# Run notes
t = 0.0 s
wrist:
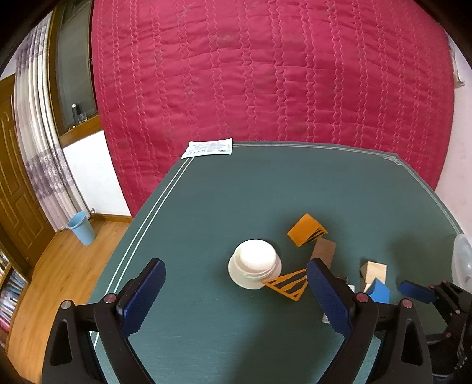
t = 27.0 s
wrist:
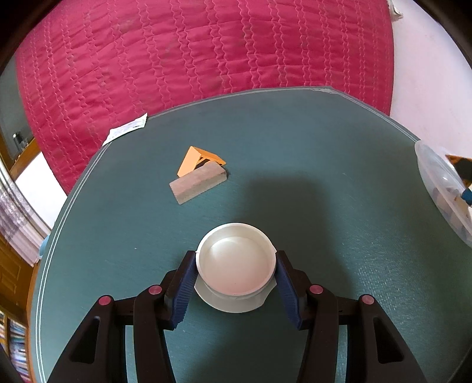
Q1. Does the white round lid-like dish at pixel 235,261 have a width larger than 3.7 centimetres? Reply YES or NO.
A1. YES.

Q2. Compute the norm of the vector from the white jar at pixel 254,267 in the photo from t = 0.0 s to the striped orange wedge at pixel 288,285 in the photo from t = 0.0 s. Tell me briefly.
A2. Approximately 4.4 centimetres.

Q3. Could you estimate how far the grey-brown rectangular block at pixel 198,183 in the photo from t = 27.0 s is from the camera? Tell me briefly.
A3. About 18.3 centimetres from the camera.

